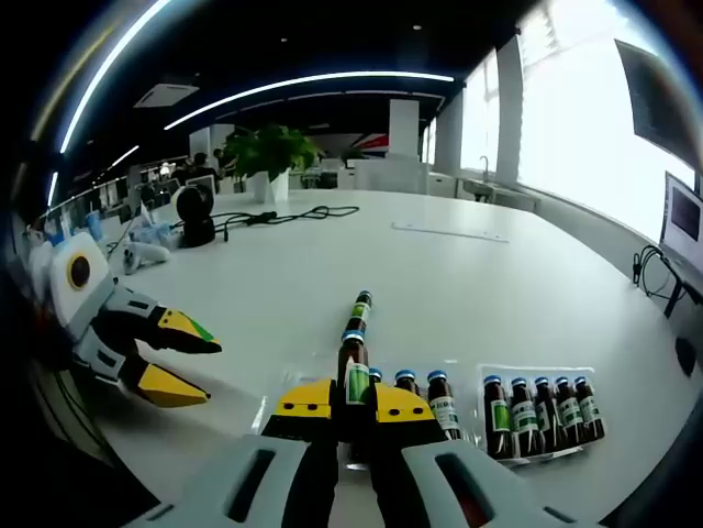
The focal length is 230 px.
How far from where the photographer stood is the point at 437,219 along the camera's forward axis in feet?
2.05

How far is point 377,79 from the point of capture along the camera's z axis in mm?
3519

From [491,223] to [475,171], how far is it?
2809 mm

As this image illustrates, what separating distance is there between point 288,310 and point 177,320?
127 mm

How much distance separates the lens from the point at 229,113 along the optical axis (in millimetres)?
4098

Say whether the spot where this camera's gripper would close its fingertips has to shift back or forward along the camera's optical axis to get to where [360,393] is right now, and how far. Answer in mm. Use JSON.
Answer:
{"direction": "back", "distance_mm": 34}

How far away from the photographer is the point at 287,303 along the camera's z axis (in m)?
0.26

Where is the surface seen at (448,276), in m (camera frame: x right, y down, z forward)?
(0.128, 0.009, 0.325)

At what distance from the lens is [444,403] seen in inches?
5.00

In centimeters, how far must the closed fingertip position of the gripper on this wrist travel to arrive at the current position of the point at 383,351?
7.3

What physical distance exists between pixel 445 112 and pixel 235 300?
589.7cm

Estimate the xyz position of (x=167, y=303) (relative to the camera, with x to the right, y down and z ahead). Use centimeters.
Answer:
(-27.0, 4.5, 23.7)

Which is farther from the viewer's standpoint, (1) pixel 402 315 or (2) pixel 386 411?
(1) pixel 402 315

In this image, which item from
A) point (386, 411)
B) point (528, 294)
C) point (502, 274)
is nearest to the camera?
point (386, 411)

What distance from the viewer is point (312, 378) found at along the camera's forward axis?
6.62 inches

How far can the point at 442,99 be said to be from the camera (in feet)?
13.40

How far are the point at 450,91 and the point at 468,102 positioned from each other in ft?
3.81

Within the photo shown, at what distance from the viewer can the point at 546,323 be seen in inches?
8.54

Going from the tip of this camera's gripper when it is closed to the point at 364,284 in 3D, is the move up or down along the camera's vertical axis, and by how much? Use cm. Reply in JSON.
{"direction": "up", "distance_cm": 3.7}

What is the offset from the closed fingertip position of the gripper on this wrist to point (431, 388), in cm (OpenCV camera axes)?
(3.8, 2.8, 1.6)

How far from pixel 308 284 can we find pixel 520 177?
2.30 meters

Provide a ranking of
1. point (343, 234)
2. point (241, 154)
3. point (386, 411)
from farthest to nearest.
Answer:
point (241, 154) → point (343, 234) → point (386, 411)

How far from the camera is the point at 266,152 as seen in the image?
0.68 meters

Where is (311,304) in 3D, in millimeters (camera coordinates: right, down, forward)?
(-57, 39, 260)

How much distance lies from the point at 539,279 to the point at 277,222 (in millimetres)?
600

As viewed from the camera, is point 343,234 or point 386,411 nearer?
point 386,411
